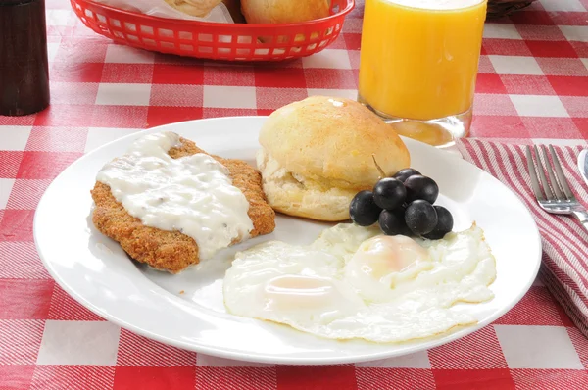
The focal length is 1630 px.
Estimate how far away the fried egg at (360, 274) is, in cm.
86.2
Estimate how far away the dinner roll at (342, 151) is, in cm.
94.9
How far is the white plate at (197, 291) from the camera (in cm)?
87.7
